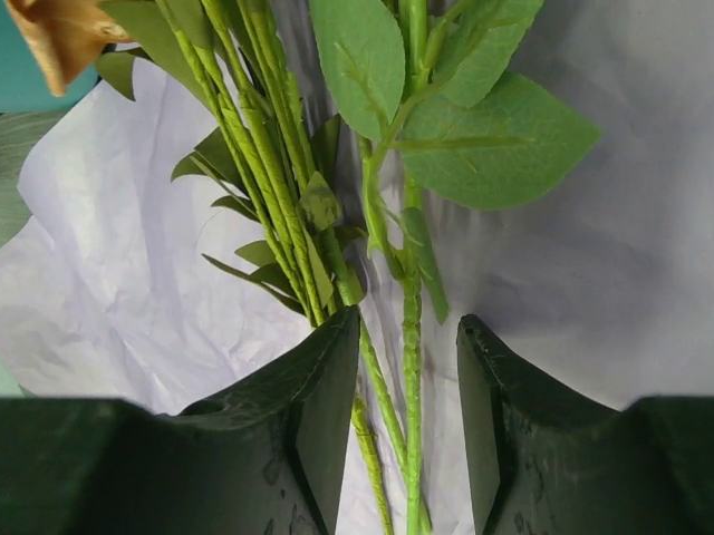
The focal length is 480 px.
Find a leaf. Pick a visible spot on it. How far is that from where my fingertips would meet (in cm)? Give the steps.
Where the fingertips would meet: pixel (405, 323), depth ≈ 14.9 cm
Leaf: pixel (490, 153), depth ≈ 10.8 cm
Ahead = object depth - fingertip depth = 10.8 - 14.9 = -4.1 cm
Right of the fingertips ≈ 2.0 cm
Down from the fingertips ≈ -4.3 cm
Distance = √(ahead² + right² + down²) = √((-4.1)² + 2.0² + (-4.3)²) = 6.3 cm
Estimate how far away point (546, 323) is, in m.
0.138
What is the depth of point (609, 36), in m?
0.104
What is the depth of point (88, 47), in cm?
12.2
